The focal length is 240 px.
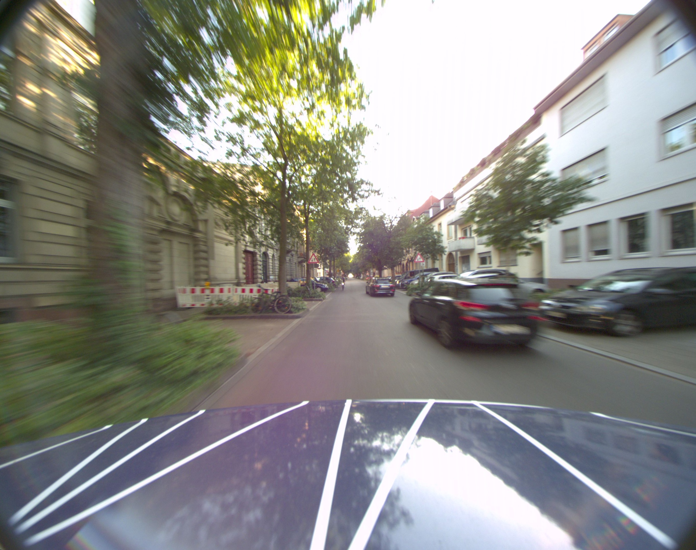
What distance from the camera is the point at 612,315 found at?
17.4ft

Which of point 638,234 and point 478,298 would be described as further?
point 638,234

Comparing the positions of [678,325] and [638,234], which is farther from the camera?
[638,234]

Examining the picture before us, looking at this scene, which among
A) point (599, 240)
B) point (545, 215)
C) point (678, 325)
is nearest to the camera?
point (678, 325)

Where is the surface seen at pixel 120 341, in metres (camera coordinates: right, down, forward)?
(-2.58, 0.71, 2.76)

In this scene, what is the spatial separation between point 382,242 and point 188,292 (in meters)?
23.9

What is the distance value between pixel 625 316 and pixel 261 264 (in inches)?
902

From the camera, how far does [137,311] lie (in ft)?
9.27

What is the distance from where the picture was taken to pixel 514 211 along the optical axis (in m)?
9.45

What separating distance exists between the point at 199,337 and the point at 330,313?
7718mm

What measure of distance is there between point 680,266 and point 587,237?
11.9 feet

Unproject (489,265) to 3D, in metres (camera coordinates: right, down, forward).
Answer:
(11.56, -1.00, 20.23)

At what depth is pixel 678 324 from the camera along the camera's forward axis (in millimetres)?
5377

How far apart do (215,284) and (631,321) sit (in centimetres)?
1692

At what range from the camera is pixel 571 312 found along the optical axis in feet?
19.5

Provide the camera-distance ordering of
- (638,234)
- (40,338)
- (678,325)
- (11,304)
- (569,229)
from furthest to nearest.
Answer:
1. (638,234)
2. (569,229)
3. (11,304)
4. (678,325)
5. (40,338)

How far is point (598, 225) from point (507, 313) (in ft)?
38.6

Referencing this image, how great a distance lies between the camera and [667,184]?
28.2 ft

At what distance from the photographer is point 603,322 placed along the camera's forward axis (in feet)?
17.9

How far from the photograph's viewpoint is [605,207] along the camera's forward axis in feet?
35.4

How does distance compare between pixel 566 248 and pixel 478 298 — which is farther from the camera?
pixel 566 248

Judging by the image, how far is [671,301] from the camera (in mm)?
5178

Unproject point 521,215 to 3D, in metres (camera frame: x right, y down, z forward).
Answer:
(6.81, -2.45, 9.69)
